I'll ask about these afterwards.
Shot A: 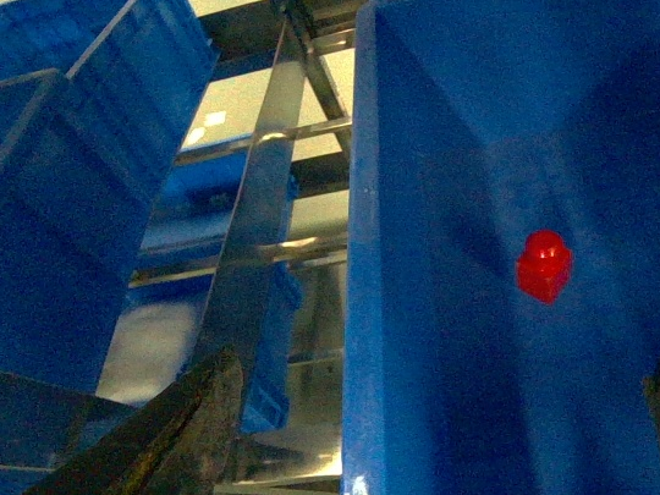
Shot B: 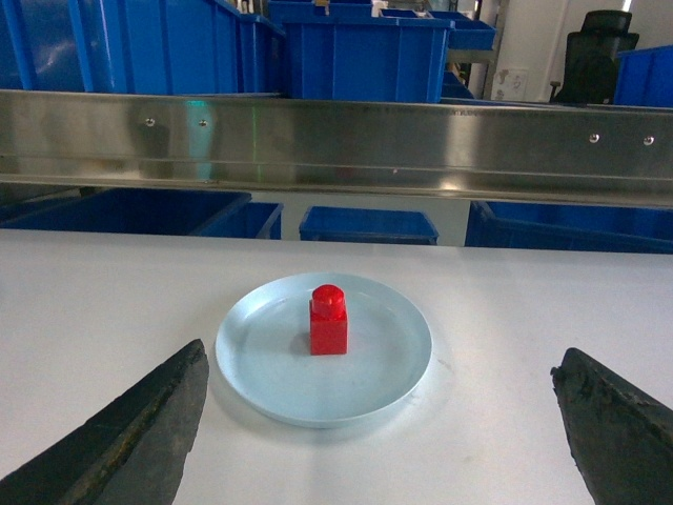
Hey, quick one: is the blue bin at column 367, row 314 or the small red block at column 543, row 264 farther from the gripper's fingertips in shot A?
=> the small red block
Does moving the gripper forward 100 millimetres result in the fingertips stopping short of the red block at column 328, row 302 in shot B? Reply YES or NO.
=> YES
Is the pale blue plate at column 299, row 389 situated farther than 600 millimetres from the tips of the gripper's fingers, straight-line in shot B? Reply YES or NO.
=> NO
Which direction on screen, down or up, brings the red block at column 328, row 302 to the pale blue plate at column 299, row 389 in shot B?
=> down
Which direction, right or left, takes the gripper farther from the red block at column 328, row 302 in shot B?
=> right
